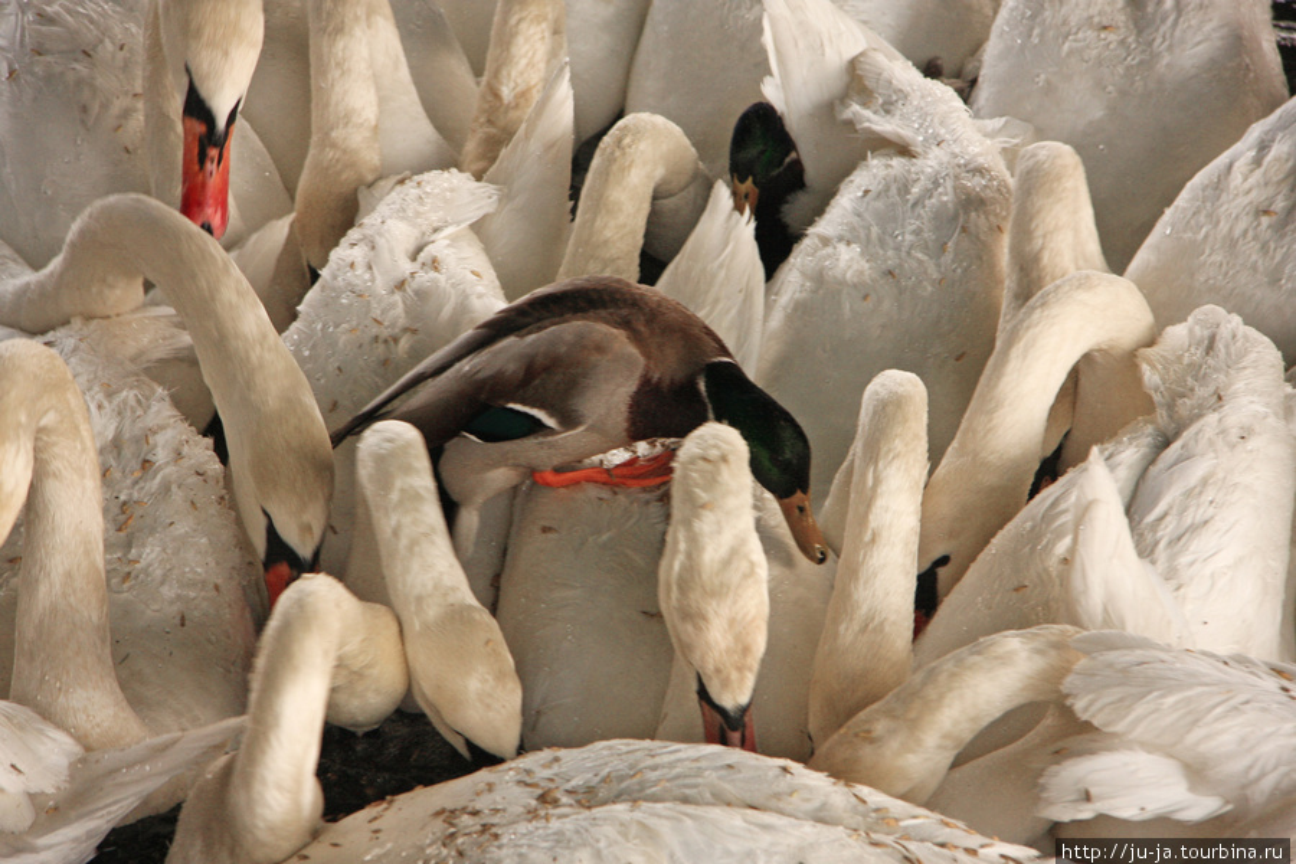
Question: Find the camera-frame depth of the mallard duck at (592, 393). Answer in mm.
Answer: roughly 1615 millimeters

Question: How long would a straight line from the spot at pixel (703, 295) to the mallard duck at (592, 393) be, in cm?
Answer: roughly 32.7 centimeters

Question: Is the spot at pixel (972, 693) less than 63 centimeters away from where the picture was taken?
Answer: no

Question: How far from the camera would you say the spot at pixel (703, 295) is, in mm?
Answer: roughly 1902 millimeters

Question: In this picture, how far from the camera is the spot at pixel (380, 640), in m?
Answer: roughly 1.606 meters

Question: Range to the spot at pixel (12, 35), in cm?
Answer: roughly 200.0 centimeters

